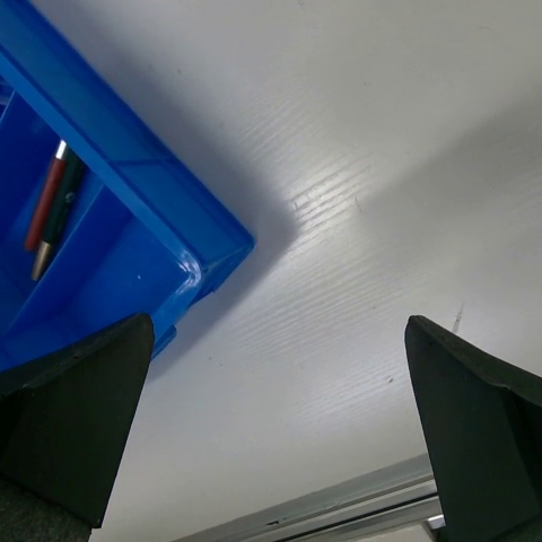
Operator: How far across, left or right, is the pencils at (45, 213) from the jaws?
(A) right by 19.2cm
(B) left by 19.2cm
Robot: (B)
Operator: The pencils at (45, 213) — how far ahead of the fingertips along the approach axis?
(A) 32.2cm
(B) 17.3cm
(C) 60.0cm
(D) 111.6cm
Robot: (B)
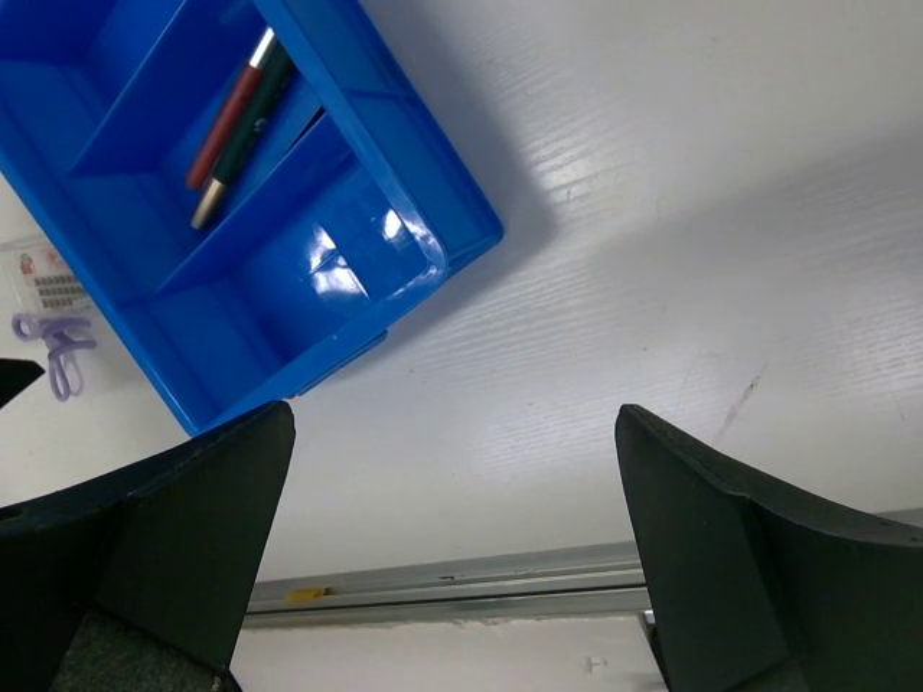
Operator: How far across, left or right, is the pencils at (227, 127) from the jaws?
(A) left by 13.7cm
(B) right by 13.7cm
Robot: (A)
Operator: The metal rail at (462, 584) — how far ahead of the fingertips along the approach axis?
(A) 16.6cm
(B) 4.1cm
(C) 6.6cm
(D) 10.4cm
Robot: (B)
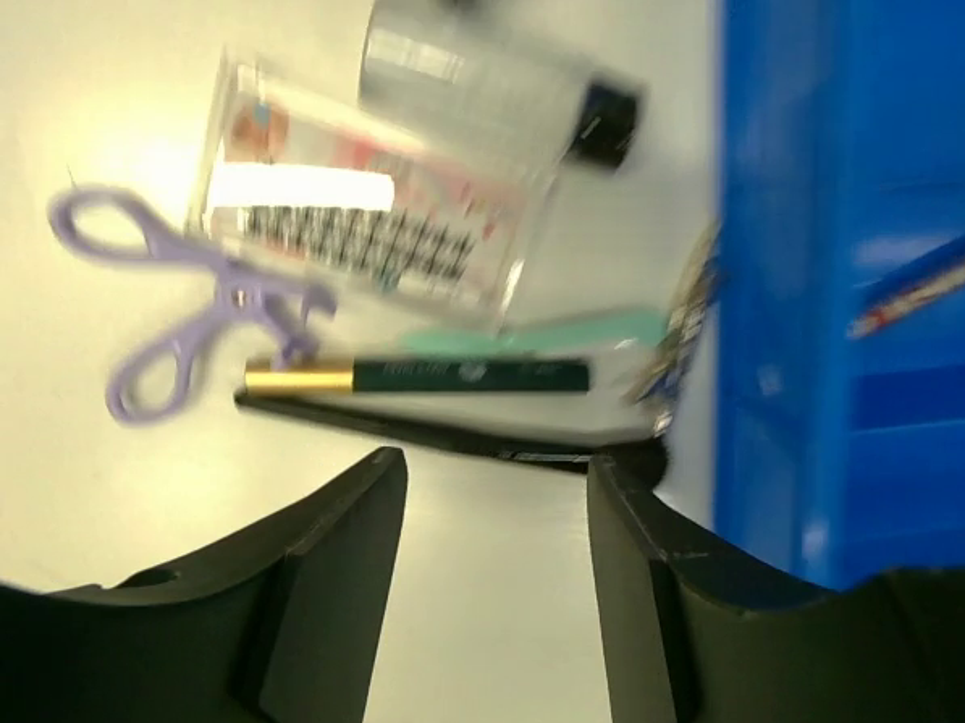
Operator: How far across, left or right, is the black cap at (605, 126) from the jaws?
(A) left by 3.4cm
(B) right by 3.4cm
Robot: (B)
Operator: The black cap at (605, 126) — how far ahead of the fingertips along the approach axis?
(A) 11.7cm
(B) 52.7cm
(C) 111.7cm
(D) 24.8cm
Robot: (A)
